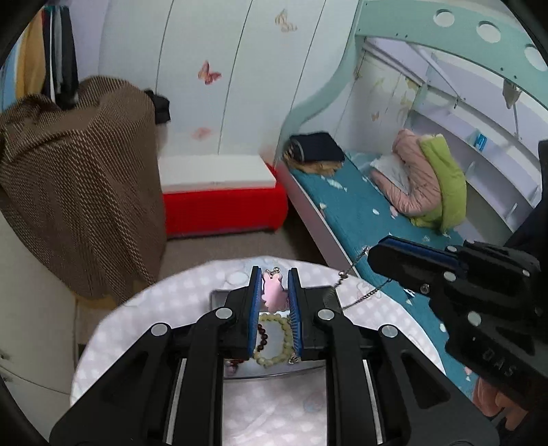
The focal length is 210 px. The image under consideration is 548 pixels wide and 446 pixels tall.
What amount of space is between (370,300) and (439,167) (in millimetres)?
1117

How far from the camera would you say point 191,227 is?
107.1cm

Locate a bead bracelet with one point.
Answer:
[277, 339]

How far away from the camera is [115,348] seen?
0.549 ft

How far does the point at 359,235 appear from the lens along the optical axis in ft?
2.892

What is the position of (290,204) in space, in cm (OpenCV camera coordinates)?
(10.4, -10.5, 133.6)

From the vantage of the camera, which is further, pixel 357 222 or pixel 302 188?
pixel 302 188

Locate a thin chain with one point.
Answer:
(359, 298)

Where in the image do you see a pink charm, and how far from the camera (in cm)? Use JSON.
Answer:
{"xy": [273, 292], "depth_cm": 12.4}

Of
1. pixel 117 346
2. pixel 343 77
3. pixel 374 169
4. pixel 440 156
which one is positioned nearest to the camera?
pixel 117 346

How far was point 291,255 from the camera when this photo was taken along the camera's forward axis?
4.126 feet

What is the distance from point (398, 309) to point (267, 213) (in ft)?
3.145

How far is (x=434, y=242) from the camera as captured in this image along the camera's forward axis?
1003 millimetres

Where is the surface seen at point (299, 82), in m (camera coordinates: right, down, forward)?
(0.149, -0.814, 1.039)

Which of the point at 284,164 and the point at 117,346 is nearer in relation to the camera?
the point at 117,346

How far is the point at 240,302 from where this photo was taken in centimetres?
9.5

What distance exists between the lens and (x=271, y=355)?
0.220m

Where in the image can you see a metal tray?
[328,298]

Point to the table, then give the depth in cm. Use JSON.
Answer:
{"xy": [164, 308], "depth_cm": 23.2}

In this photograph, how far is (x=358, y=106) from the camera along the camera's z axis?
1.255 m

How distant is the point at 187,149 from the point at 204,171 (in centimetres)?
23.5

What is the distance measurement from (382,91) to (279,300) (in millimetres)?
1683
